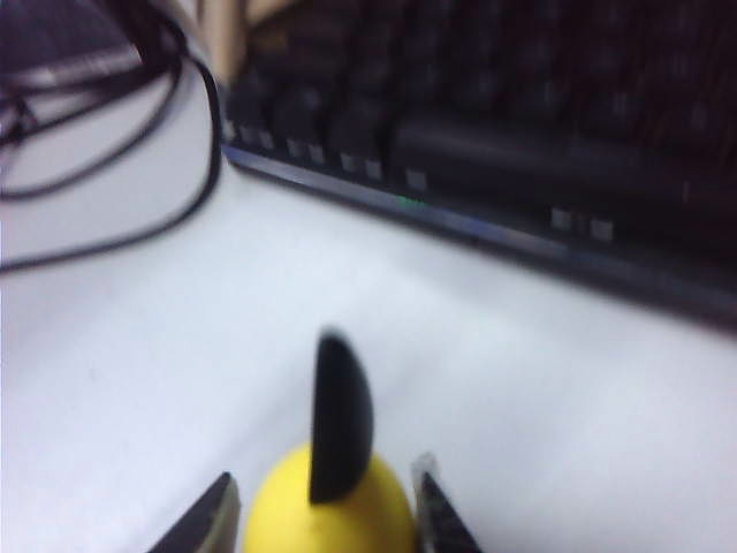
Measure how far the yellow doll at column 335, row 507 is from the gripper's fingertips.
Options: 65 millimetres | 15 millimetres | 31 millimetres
15 millimetres

